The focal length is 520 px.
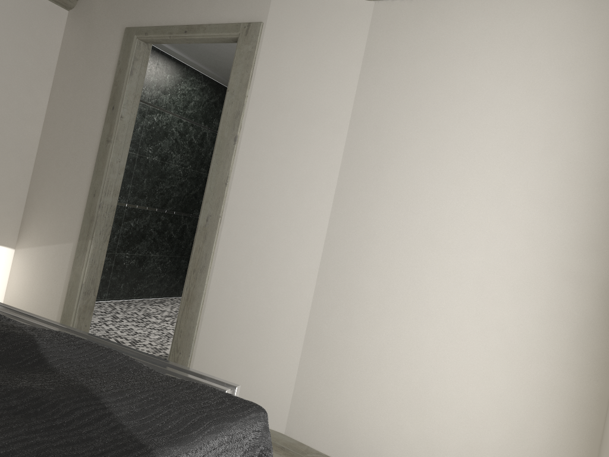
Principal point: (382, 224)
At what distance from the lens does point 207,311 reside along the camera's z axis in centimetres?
338

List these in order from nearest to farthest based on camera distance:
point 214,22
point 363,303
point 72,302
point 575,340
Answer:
point 575,340 → point 363,303 → point 214,22 → point 72,302

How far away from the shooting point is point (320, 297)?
3.12 metres

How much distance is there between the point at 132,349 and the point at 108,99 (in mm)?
2668

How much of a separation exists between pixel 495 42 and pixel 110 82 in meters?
3.16

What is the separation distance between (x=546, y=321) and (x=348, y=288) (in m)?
1.13

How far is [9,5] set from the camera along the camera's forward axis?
4.19m

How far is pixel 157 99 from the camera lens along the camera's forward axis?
227 inches

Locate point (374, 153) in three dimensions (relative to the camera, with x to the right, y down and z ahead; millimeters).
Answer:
(-47, -420, 3057)

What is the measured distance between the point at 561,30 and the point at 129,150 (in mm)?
4648

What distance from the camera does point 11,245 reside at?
14.9 feet

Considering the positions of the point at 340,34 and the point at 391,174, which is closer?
the point at 391,174

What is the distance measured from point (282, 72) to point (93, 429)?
271cm

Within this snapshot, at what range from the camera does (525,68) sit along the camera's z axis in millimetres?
2676

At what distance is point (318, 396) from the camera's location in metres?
3.04

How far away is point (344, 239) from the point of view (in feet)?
10.1

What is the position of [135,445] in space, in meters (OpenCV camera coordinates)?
(-0.48, 0.43, 1.01)

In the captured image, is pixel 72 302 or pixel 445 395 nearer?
pixel 445 395

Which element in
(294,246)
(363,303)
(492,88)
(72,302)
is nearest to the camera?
(492,88)

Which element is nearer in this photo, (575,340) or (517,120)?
(575,340)

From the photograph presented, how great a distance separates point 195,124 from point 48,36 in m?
2.02

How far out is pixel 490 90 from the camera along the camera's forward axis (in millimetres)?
2753

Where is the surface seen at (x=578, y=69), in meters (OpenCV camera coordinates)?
(0.96, -0.76, 2.54)
